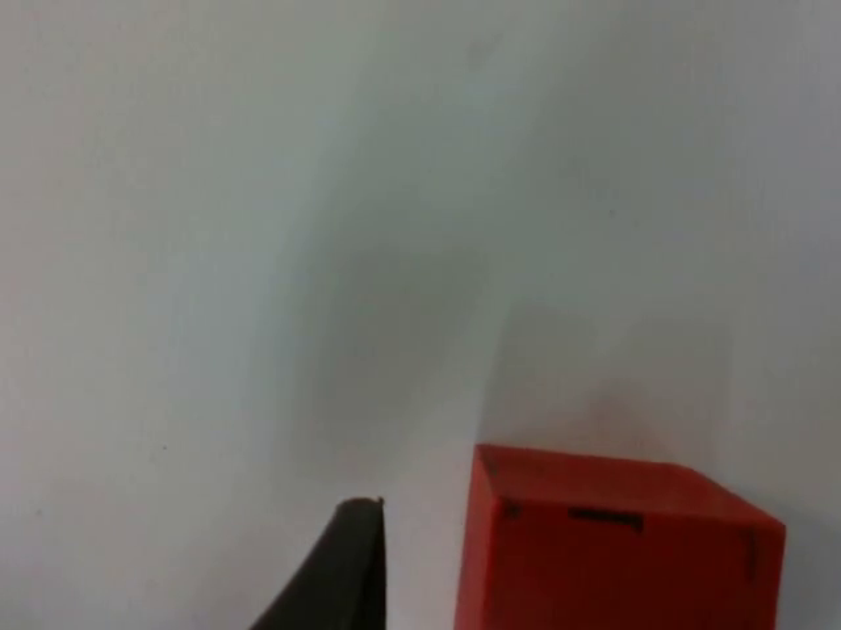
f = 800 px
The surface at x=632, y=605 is 5.0 centimeters above the table.
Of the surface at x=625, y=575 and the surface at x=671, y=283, the surface at x=625, y=575 is higher.
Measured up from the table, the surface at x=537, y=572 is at 5.0 centimeters.
